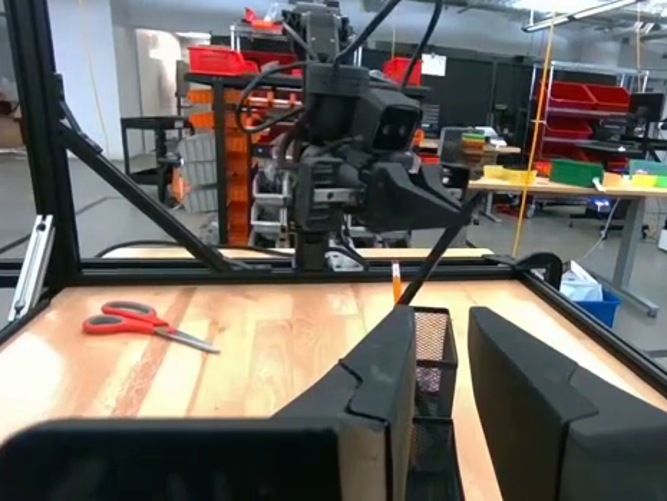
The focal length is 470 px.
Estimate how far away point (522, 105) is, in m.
4.365
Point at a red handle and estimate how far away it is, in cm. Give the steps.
Pixel: (103, 323)
Edges: (83, 324), (151, 324)
Size in pixels = 151 - 83 = 68 px
Physical size: about 7.7 cm
Distance from the camera = focal length * physical size / size in pixels = 470 * 7.7 / 68 = 53.2 cm
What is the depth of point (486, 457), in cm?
40.2
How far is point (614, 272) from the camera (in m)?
2.937
